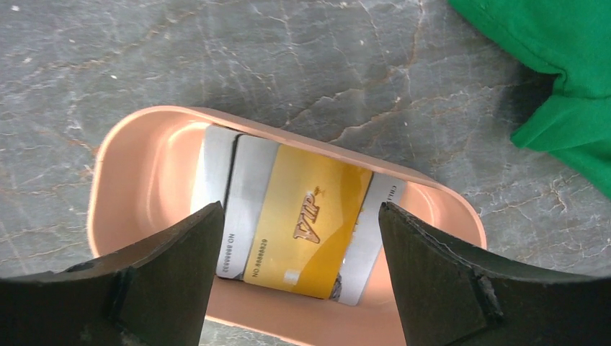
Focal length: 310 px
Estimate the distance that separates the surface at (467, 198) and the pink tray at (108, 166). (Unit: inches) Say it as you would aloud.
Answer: Eight inches
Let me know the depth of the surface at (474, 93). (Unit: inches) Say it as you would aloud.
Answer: Seven inches
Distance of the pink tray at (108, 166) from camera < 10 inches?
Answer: Yes
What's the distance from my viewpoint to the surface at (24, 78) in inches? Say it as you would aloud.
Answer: Seven inches
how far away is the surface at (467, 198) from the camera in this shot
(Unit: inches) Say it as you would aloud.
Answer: Seven inches
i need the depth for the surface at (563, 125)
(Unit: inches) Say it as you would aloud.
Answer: Six inches
